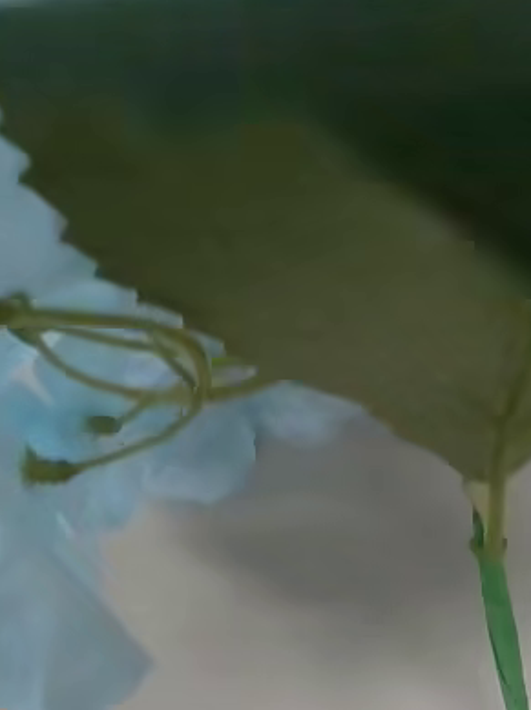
The spot at [156, 637] is at a depth of 162mm.
From the lens, the spot at [393, 544] is about 144mm away.
In camera coordinates, the spot at [243, 652] has a depth of 154mm.
The spot at [156, 637] and the spot at [194, 625] sit about 11mm from each other.
Between the spot at [194, 625] and the spot at [64, 647], the one that lies farther from the camera is the spot at [194, 625].
From the spot at [64, 647] to the spot at [243, 652] it is 66mm.
